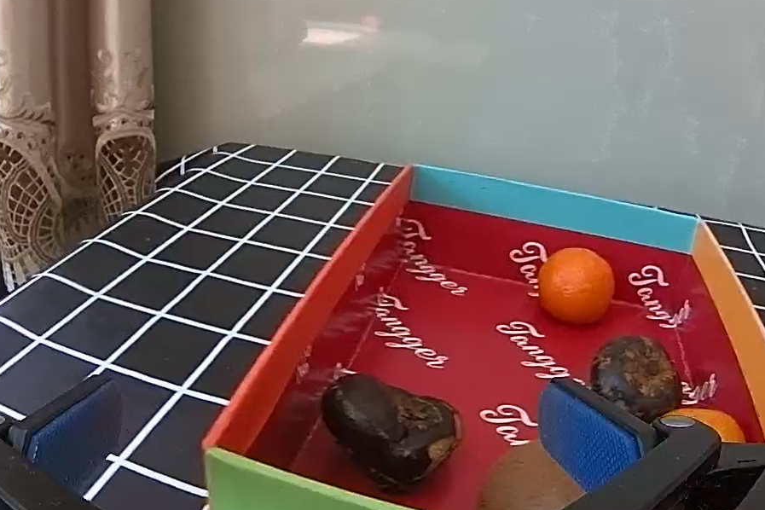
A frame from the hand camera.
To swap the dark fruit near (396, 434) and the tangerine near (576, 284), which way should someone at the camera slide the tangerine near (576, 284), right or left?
Left.

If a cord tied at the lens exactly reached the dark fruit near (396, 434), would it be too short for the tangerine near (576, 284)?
Yes.

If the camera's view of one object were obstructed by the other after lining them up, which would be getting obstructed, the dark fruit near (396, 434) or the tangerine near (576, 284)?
The tangerine.

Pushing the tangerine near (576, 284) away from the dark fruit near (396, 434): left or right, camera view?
Right.

